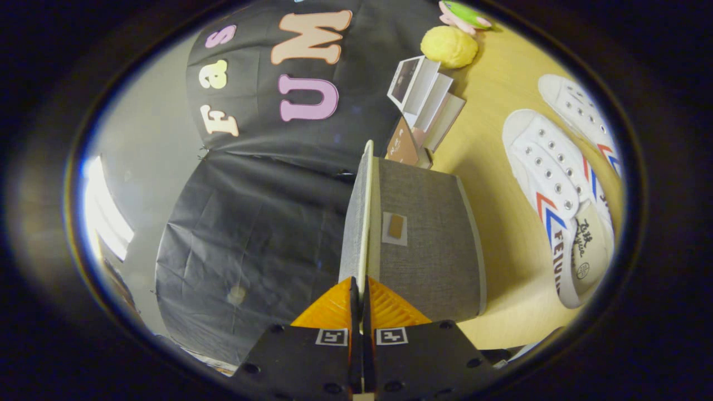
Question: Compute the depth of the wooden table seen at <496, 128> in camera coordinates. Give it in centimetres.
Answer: 20.4 centimetres, roughly.

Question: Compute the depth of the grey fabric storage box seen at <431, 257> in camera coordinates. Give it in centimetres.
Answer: 18.7 centimetres, roughly.

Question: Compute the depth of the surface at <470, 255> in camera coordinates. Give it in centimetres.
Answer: 20.2 centimetres, roughly.

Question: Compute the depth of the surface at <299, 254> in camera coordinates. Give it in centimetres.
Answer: 79.4 centimetres, roughly.

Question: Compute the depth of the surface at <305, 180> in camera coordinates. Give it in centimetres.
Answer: 100.6 centimetres, roughly.

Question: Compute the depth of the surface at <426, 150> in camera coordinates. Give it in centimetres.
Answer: 41.7 centimetres, roughly.

